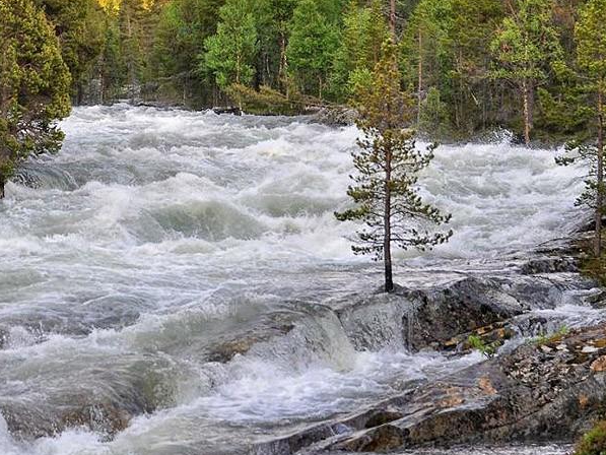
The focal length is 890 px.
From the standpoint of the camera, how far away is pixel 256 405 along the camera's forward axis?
14.7 metres

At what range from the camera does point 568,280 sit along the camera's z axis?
75.2ft

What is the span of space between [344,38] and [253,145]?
1104 inches

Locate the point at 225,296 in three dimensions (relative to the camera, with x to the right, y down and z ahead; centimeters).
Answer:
(-176, 156, 2024)

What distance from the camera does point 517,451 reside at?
39.3 feet

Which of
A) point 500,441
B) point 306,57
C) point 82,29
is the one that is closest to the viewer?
point 500,441

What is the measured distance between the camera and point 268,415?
46.6 ft

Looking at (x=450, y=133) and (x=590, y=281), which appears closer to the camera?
(x=590, y=281)

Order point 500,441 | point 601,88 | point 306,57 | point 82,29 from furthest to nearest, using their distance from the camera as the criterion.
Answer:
point 306,57 → point 82,29 → point 601,88 → point 500,441

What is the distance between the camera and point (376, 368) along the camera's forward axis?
17.3 m

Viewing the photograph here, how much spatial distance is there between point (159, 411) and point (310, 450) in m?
2.92

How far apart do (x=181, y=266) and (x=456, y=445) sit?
13043 millimetres

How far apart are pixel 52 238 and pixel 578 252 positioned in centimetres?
1522

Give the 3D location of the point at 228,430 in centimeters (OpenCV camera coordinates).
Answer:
(-112, 304, 1339)

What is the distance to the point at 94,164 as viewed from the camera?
40.7 m

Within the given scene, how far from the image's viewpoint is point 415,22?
223 feet

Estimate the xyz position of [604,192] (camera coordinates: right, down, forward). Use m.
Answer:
(7.68, -0.92, 24.18)

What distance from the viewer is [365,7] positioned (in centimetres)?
7793

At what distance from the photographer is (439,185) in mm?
37800

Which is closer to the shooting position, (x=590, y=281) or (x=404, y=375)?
(x=404, y=375)

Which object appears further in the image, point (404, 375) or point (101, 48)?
point (101, 48)

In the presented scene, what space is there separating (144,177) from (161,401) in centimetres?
2444

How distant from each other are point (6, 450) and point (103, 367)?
3372mm
